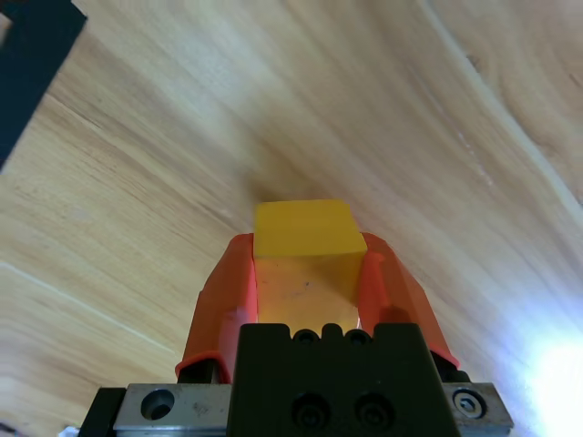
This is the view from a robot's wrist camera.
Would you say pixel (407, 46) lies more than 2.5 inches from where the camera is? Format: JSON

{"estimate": true}

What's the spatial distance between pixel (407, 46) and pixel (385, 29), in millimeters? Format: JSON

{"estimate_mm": 11}

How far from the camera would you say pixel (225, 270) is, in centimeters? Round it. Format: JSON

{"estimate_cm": 12}

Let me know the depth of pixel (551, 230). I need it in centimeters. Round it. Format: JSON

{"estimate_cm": 18}

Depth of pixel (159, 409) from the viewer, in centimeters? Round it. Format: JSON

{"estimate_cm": 8}

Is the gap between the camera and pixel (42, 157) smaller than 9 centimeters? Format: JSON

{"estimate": false}

